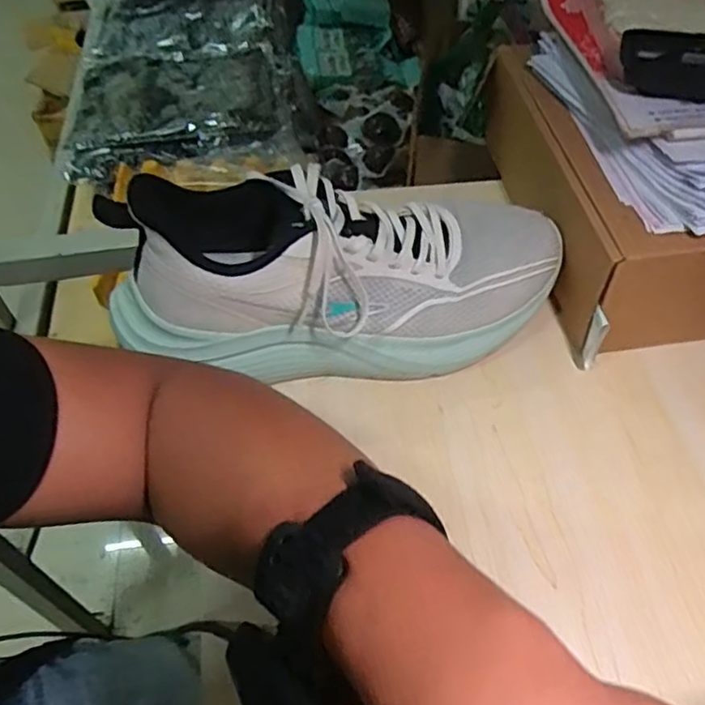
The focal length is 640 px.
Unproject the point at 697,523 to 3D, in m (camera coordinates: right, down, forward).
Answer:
(0.197, 0.098, 0.342)

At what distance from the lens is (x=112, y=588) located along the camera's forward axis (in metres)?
1.133

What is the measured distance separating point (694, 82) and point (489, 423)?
26.2cm

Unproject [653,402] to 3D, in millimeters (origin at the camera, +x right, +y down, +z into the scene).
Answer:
(196, 32, 396)

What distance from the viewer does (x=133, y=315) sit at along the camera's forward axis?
387 mm

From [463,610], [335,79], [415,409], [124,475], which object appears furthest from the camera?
[335,79]

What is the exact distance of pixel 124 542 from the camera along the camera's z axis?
111.3 centimetres

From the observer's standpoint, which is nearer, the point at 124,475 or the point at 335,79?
the point at 124,475

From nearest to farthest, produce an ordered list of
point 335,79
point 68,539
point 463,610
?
point 463,610 → point 68,539 → point 335,79

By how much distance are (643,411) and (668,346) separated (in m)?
0.063

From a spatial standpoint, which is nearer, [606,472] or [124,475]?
[124,475]

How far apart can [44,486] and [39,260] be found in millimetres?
428

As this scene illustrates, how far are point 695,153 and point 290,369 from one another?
283 millimetres

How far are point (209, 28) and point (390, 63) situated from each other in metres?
0.367

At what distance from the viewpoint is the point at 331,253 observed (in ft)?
1.191

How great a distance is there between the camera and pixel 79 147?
3.511 ft

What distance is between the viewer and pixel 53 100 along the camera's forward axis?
5.821 ft

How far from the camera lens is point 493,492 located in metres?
0.362

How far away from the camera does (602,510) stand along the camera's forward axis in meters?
0.352

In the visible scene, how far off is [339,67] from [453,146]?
2.441 feet

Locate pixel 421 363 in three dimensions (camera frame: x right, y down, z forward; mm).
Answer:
(45, 7, 404)

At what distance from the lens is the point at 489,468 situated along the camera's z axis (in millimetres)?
372

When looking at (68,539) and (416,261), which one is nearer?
(416,261)
